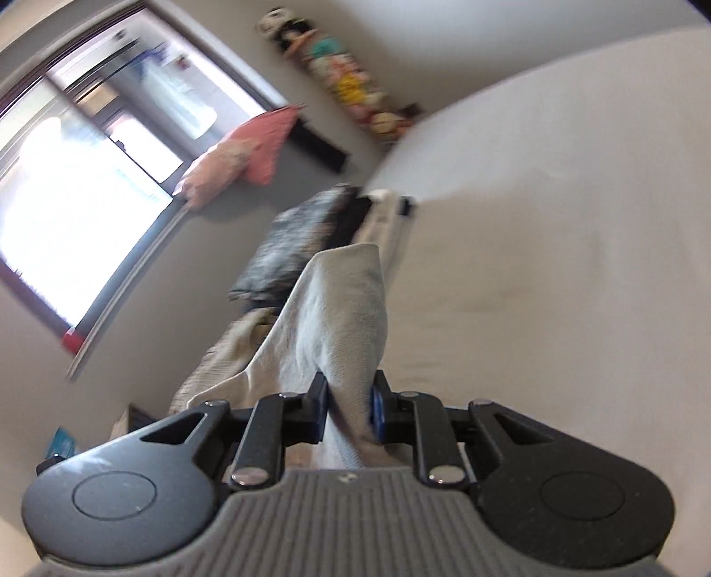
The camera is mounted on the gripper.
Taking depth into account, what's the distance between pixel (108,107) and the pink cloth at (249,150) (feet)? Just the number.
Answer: 6.8
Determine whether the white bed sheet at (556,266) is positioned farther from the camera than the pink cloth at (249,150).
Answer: No.
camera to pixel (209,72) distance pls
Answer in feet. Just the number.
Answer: 5.4
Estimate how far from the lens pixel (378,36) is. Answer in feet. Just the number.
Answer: 5.2
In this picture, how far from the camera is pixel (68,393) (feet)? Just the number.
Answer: 3.2
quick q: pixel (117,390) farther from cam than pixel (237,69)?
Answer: No.
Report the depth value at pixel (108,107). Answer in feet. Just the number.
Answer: 6.7
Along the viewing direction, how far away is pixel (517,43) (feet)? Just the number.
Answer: 4.0
